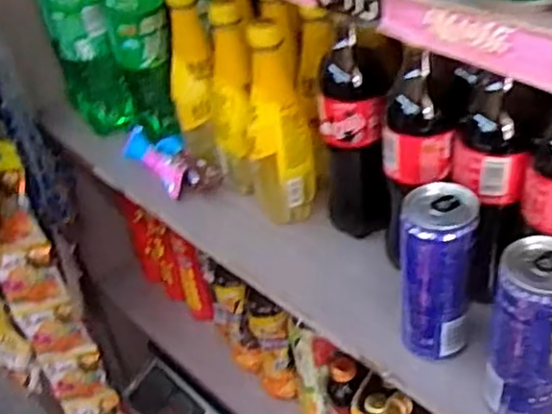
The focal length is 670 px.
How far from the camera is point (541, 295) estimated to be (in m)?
0.408

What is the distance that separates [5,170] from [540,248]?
2.356 feet

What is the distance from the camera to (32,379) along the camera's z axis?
1148 mm

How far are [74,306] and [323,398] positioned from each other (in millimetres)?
410

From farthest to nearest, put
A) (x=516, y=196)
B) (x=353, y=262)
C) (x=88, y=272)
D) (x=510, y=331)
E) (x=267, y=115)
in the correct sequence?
1. (x=88, y=272)
2. (x=353, y=262)
3. (x=267, y=115)
4. (x=516, y=196)
5. (x=510, y=331)

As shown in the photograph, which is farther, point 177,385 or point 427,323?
point 177,385

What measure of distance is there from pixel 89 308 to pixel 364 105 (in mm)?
765

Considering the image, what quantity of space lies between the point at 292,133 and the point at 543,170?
0.254 meters

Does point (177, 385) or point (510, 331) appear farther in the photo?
point (177, 385)

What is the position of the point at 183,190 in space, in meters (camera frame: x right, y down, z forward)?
(-0.102, -0.018, 0.765)

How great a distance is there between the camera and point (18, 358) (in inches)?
45.43

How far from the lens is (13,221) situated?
3.068 ft

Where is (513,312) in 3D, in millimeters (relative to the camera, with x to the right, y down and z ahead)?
(155, 69, 428)

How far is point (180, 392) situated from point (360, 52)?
0.841 m

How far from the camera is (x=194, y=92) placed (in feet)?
2.448

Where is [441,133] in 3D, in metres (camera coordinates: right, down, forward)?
(0.131, -0.058, 0.532)

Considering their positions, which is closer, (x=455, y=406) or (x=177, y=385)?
(x=455, y=406)

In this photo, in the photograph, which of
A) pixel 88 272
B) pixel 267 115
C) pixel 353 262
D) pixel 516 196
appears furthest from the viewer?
pixel 88 272

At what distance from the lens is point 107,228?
1.110 m

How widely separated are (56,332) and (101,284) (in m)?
0.118

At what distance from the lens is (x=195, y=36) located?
719 mm

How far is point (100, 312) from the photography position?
1.198 meters

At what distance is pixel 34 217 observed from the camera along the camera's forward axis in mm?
958
